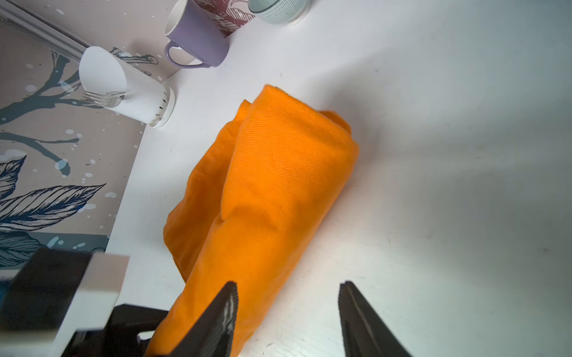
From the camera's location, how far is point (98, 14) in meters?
0.480

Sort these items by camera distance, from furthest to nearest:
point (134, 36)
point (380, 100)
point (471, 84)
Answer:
point (134, 36), point (380, 100), point (471, 84)

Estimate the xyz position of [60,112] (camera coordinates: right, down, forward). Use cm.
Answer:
(-60.8, -16.1, 53.9)

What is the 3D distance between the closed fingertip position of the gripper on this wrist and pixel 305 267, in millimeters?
119

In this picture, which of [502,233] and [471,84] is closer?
[502,233]

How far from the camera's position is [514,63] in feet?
0.511

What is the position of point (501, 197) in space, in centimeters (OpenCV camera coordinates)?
(15.1, 1.4, 14.0)

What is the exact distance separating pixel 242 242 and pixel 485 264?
168 millimetres

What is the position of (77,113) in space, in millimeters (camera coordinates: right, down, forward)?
(-587, -166, 563)

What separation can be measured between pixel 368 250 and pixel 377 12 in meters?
0.258

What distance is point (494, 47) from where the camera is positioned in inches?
6.52

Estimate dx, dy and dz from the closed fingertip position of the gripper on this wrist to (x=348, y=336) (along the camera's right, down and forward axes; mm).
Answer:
(23, 7, -18)

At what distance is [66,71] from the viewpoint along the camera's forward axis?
21.59 inches

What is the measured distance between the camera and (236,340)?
0.163 metres

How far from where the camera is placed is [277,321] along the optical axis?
0.208 m

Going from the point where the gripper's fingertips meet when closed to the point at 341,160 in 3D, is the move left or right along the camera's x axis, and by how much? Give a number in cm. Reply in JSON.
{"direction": "right", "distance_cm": 3.8}

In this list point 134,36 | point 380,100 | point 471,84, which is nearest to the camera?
point 471,84

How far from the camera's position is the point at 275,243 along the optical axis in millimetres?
144

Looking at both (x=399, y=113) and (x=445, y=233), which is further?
(x=399, y=113)

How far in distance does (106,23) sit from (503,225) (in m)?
0.799

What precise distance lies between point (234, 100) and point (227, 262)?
0.299 m

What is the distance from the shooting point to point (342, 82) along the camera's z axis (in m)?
0.244

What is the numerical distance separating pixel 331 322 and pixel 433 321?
3.08 inches

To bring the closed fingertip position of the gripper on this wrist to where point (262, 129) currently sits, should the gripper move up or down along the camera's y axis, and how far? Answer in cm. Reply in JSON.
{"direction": "up", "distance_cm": 8.3}

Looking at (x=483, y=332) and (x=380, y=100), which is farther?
(x=380, y=100)

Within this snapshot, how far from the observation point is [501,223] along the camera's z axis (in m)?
0.136

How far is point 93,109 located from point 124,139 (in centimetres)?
10.3
